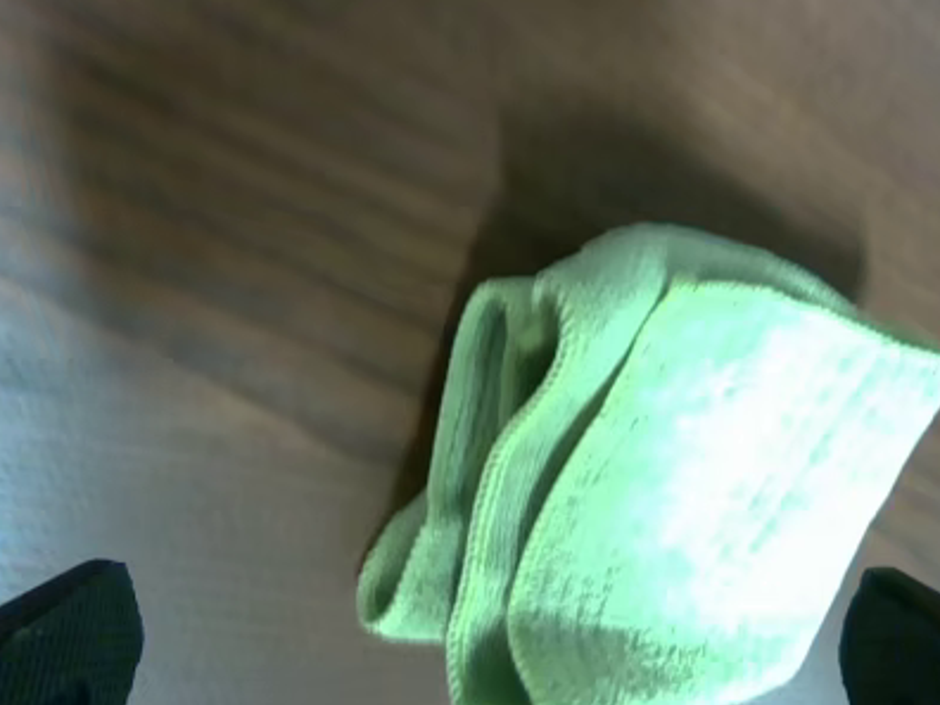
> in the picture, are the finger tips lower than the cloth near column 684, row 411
yes
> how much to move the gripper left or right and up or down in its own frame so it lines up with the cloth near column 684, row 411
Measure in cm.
right: 4.8 cm; down: 2.5 cm
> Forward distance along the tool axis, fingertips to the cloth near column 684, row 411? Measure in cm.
8.5 cm
